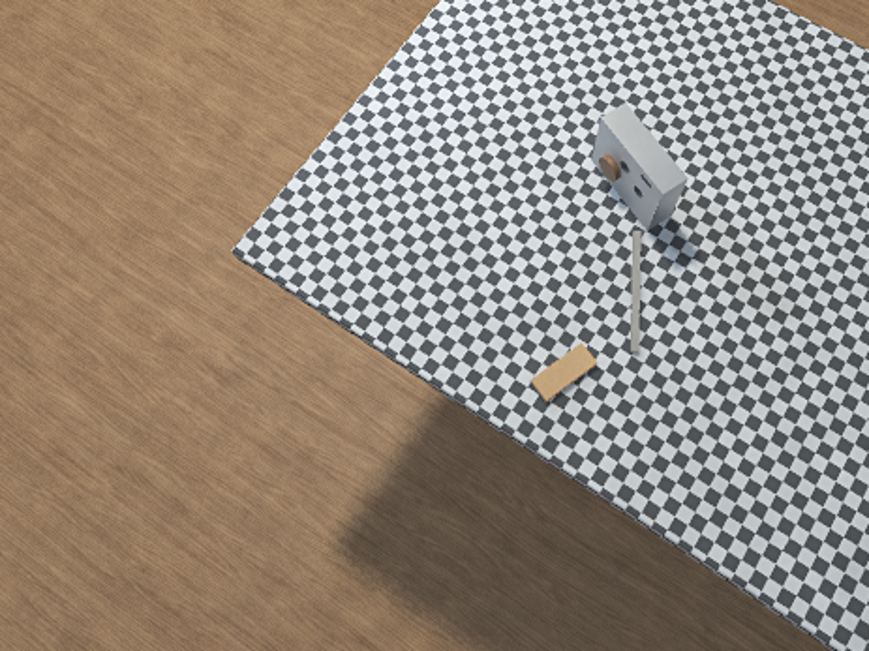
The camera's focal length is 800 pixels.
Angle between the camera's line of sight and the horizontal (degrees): 72
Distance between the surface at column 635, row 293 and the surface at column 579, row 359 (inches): 5
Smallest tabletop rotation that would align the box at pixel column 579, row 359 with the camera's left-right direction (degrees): 35
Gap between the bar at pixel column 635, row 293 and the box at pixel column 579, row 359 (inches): 2
